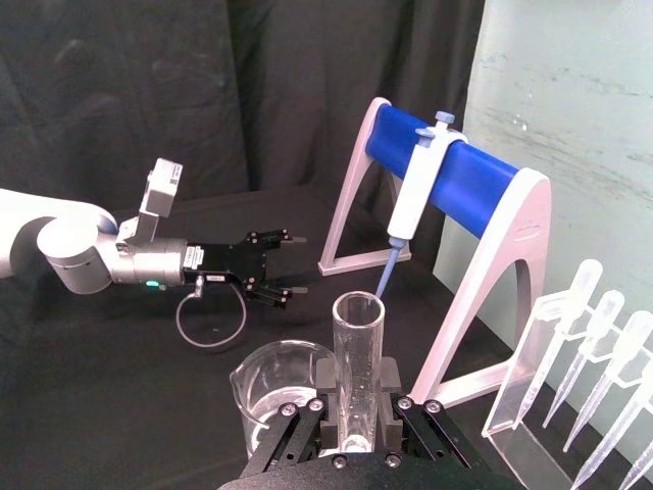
Depth reading at pixel x=500, y=456? (Unit: centimetres) Format: JSON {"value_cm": 40.8}
Depth reading at the dark curtain seen at x=123, y=92? (Unit: centimetres) Format: JSON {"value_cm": 74.0}
Depth reading at pixel x=416, y=162? (Unit: centimetres) Format: JSON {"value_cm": 41.3}
